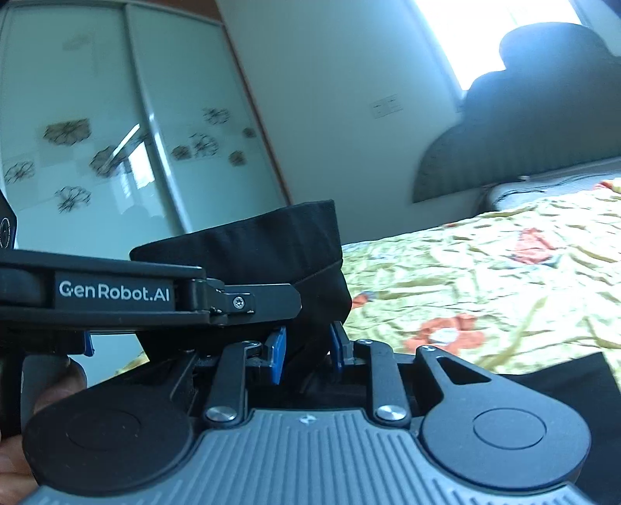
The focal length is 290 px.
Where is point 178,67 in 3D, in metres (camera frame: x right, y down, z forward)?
(-0.765, -1.118, 1.248)

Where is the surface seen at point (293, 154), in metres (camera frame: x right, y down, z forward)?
(-0.119, -0.706, 1.793)

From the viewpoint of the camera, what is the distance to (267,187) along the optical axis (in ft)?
5.999

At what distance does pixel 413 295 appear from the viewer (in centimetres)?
41.0

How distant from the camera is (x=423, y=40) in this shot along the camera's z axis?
114.2 centimetres

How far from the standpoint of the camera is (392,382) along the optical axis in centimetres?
6.9

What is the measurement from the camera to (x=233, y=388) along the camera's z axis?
67mm

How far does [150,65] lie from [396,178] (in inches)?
59.74

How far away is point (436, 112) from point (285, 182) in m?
1.072

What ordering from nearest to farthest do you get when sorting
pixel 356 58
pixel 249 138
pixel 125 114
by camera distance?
pixel 125 114 < pixel 356 58 < pixel 249 138

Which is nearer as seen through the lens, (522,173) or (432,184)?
(522,173)

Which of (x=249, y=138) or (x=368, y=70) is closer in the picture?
(x=368, y=70)

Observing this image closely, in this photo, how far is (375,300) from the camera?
446 mm

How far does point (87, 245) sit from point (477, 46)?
202.9 cm

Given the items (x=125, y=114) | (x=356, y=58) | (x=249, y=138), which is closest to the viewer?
(x=125, y=114)

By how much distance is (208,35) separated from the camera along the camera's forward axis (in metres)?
1.440

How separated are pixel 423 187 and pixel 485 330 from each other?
1368mm

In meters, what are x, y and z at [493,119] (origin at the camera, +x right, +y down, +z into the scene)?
(0.892, -0.701, 1.078)

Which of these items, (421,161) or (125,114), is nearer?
(125,114)

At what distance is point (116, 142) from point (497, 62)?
1.862 meters

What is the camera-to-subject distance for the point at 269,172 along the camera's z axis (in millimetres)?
1851

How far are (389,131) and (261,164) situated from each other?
0.840m

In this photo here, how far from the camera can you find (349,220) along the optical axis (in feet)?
5.835
